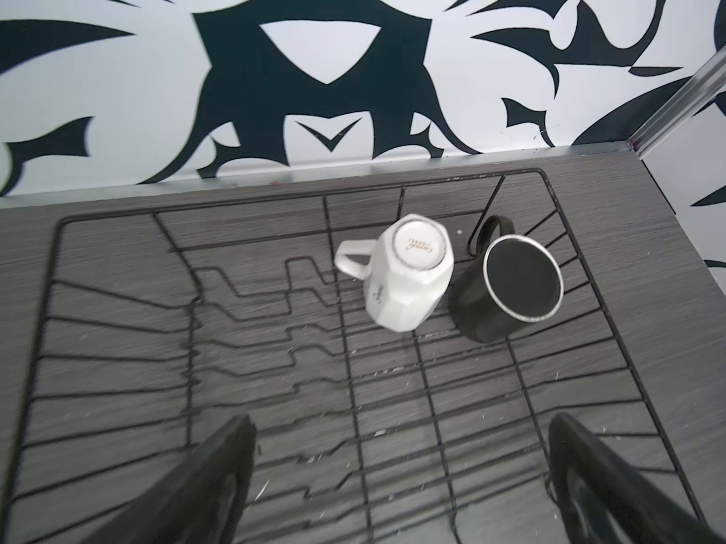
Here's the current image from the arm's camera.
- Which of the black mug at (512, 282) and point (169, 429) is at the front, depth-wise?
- The black mug at (512, 282).
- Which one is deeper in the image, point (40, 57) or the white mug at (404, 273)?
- Point (40, 57).
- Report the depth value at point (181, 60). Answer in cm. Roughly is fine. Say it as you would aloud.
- Thirty-two centimetres.
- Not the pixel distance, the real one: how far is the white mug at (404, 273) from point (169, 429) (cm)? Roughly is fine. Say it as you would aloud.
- Twenty-seven centimetres.
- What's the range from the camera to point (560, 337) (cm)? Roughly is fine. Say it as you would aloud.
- Thirty-seven centimetres.
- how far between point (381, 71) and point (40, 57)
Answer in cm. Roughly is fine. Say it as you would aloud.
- Thirty-two centimetres.
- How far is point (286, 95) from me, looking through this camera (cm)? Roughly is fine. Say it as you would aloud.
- Thirty-seven centimetres.
